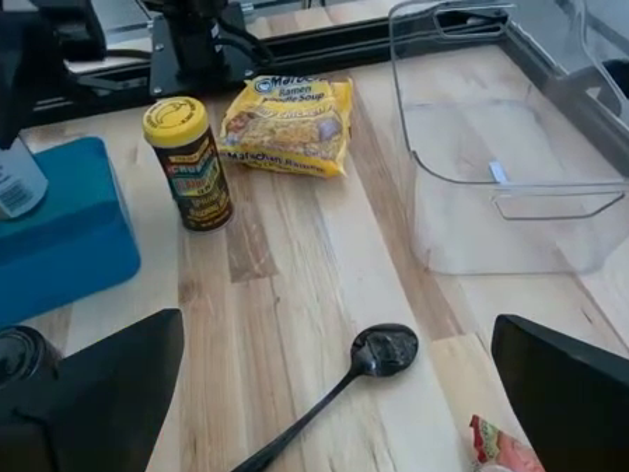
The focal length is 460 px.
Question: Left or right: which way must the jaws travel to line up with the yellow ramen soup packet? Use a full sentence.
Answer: Relative to the gripper, the yellow ramen soup packet is on the left.

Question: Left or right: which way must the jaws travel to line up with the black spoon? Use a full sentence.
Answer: Relative to the gripper, the black spoon is on the right.

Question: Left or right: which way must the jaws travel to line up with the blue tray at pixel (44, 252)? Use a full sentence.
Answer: Relative to the gripper, the blue tray is on the left.

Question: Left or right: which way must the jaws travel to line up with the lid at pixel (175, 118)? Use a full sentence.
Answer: Relative to the gripper, the lid at pixel (175, 118) is on the left.

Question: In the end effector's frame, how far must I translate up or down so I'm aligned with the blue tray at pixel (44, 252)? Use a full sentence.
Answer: The up/down offset of the blue tray at pixel (44, 252) from the tool axis, in the gripper frame, is 57 mm down.

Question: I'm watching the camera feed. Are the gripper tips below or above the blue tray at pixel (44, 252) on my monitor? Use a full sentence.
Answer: In the photo, the gripper tips are below the blue tray at pixel (44, 252).

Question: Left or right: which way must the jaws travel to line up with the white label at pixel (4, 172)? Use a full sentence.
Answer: Relative to the gripper, the white label at pixel (4, 172) is on the left.

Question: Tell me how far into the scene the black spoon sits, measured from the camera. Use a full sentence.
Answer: From where the picture was taken, the black spoon is about 315 mm away.

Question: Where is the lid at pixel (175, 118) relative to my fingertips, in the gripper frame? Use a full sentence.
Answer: Measured from the fingertips in the end effector's frame, the lid at pixel (175, 118) lies 103 mm left, 32 mm up and 257 mm forward.

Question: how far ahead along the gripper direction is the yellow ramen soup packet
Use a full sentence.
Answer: The fingertips would draw level with the yellow ramen soup packet after a forward move of 345 mm.

